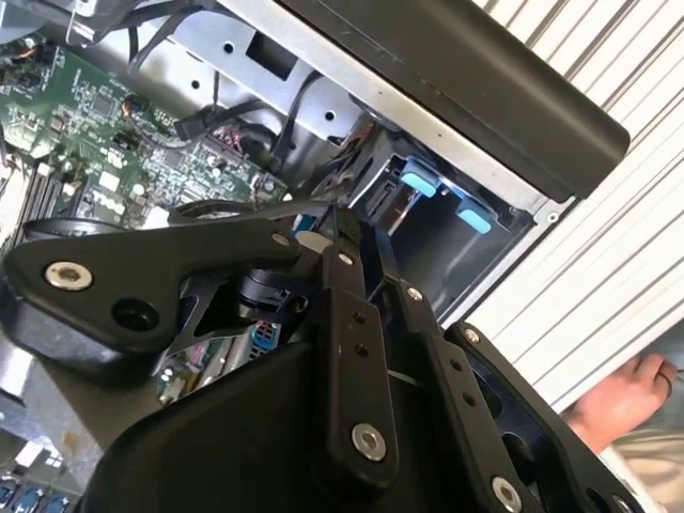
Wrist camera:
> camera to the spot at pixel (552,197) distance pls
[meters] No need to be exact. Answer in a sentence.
In camera coordinates, the spot at pixel (552,197) has a depth of 0.17 meters.
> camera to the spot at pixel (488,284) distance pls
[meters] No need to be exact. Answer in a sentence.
In camera coordinates, the spot at pixel (488,284) has a depth of 0.20 meters.
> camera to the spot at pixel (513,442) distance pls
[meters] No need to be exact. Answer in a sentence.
In camera coordinates, the spot at pixel (513,442) has a depth of 0.10 meters.
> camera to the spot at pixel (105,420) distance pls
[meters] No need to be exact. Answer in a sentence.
In camera coordinates, the spot at pixel (105,420) has a depth of 0.06 meters.
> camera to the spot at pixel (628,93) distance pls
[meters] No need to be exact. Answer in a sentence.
In camera coordinates, the spot at pixel (628,93) has a depth of 0.31 meters.
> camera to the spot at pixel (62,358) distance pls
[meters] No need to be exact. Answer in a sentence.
In camera coordinates, the spot at pixel (62,358) has a depth of 0.06 meters.
